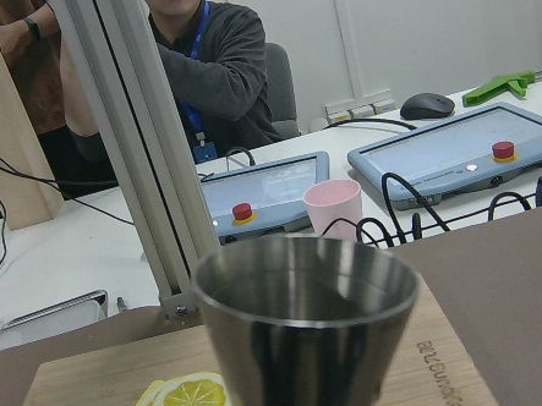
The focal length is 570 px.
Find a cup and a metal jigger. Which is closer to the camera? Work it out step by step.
Cup: at (330, 199), depth ≈ 75.1 cm
Metal jigger: at (293, 345), depth ≈ 10.4 cm
Comparison: 10.4 < 75.1
Closer to the camera: metal jigger
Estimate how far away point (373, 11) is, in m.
2.35
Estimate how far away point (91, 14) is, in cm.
42.3
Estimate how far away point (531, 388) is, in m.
0.35
